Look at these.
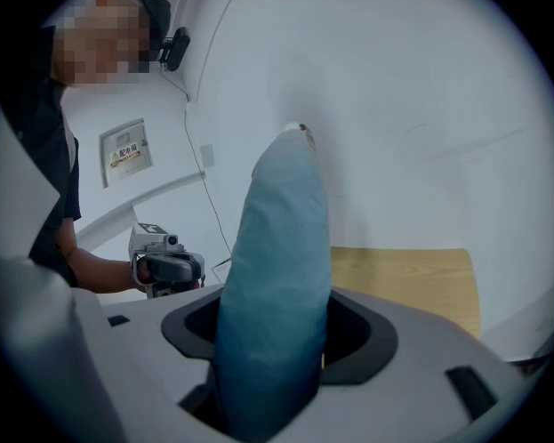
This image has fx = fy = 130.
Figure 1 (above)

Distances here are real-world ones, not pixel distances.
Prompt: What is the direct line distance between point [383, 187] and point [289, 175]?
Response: About 33.7cm apart.

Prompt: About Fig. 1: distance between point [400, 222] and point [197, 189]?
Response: It's about 127.4cm.

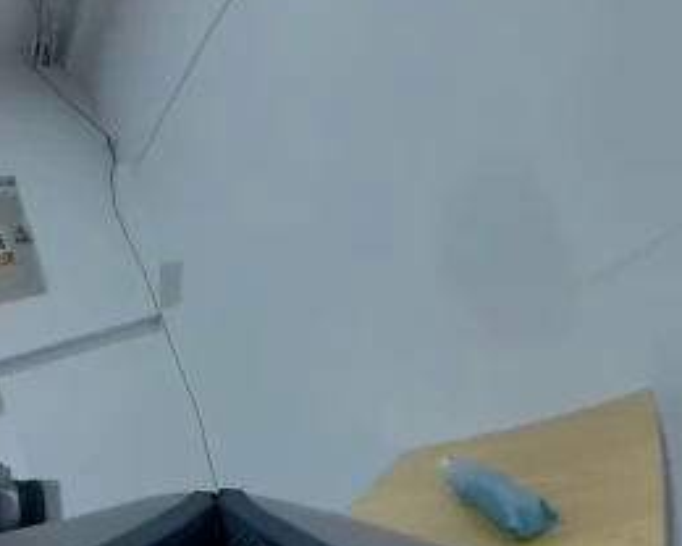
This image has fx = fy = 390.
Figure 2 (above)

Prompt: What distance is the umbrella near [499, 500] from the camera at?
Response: About 52.1cm from the camera.

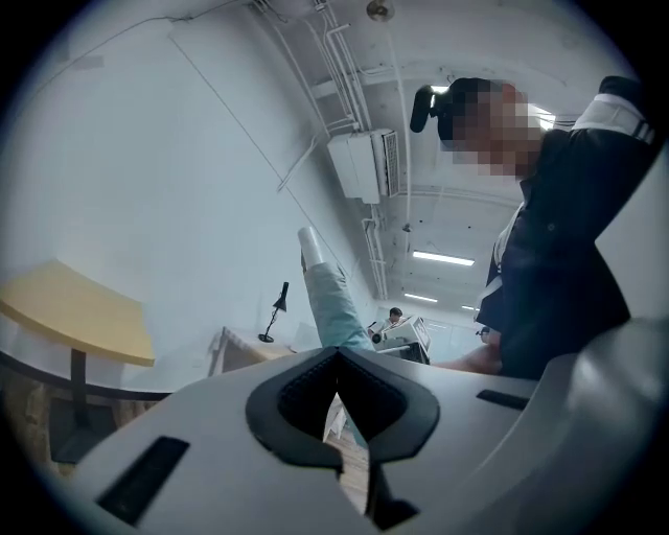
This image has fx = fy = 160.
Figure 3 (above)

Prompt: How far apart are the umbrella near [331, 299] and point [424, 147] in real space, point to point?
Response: They're about 248.2cm apart.

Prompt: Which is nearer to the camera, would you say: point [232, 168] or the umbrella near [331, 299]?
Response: That would be the umbrella near [331, 299].

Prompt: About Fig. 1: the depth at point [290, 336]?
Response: Estimated at 6.6cm.

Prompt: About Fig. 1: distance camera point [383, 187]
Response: Roughly 29.3cm from the viewpoint.

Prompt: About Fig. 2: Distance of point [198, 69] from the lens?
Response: Close to 121.0cm.

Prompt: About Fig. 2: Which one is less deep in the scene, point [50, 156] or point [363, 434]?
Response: Should be point [363, 434].

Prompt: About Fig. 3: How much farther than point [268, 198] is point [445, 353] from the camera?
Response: About 371.9cm further away.

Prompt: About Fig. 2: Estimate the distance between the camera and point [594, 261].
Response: Approximately 74.6cm.

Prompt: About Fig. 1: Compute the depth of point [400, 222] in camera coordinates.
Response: Point [400, 222] sits about 28.9cm away.

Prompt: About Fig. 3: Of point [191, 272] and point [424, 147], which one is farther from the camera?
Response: Point [424, 147] is more distant.

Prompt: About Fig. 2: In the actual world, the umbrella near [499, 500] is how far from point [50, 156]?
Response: It's about 185.4cm.

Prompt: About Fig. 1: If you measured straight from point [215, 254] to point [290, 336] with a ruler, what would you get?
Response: The distance is about 116.0cm.

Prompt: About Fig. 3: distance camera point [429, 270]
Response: Around 501.6cm.

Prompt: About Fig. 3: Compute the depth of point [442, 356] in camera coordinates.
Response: Depth: 502.9cm.

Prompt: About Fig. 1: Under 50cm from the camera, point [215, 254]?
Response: nope

